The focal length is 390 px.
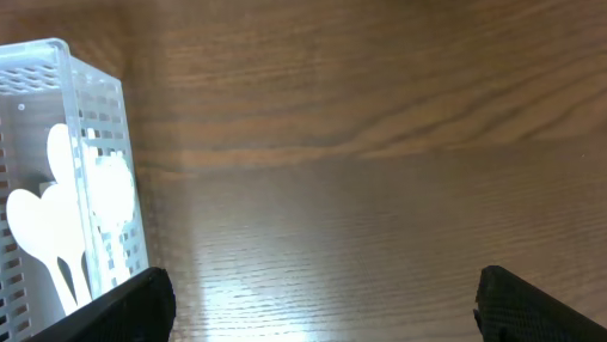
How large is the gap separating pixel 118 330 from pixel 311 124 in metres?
0.271

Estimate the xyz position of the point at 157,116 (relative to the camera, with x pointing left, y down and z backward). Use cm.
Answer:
(12.7, -4.8, -34.1)

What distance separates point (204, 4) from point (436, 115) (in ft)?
0.731

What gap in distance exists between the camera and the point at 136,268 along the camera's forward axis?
1.071 ft

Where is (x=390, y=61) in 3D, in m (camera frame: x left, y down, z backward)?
(-0.075, -0.095, -0.329)

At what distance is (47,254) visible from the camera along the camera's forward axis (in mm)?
339

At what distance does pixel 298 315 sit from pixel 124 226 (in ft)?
0.538

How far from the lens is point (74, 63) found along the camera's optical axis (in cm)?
26.6

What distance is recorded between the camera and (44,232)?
335mm

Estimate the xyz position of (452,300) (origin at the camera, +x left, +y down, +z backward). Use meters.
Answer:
(-0.132, 0.114, -0.341)

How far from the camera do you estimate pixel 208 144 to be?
34.1 cm

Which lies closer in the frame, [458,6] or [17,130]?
[458,6]

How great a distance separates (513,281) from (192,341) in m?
0.333

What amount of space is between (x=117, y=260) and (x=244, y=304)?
0.373 ft

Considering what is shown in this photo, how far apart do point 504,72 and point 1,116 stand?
435 millimetres

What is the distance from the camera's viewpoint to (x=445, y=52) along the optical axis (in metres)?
0.326

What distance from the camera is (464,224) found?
0.335 m

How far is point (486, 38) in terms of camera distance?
0.324m

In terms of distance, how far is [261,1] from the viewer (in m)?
0.331
